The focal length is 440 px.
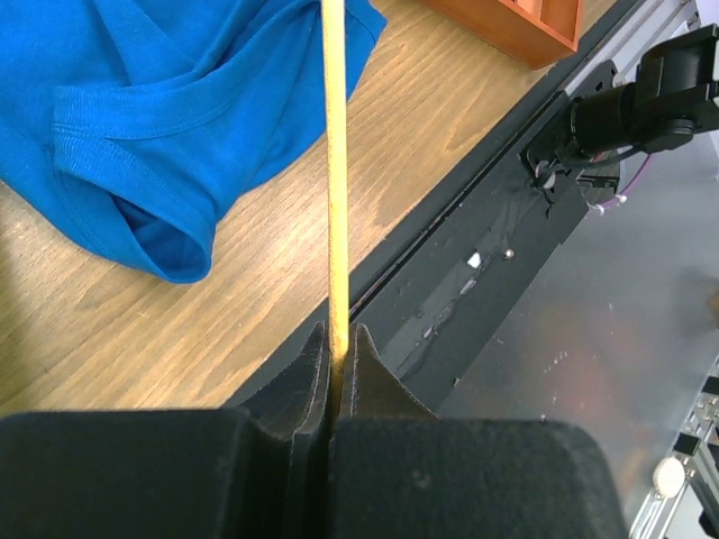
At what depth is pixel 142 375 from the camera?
28.4 centimetres

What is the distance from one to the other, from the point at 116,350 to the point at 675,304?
68.9 centimetres

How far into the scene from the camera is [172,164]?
0.828 ft

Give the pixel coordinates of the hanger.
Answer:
[334, 168]

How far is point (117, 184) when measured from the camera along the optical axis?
0.23 m

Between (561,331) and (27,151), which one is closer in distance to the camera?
(27,151)

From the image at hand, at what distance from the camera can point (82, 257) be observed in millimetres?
265

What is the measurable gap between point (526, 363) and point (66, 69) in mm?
457

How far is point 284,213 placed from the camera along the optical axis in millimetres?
329

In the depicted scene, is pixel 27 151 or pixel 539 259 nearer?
pixel 27 151

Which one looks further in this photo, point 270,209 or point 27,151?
point 270,209

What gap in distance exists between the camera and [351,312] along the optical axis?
1.216ft

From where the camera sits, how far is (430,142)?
1.301 feet

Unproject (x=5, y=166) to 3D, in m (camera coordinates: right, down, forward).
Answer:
(-0.187, -0.057, 0.228)

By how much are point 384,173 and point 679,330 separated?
0.53 m

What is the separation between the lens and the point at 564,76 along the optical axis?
0.49m

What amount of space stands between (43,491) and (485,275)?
0.43 m

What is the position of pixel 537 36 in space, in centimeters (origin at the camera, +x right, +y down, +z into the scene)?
(16.4, -22.3, 40.7)
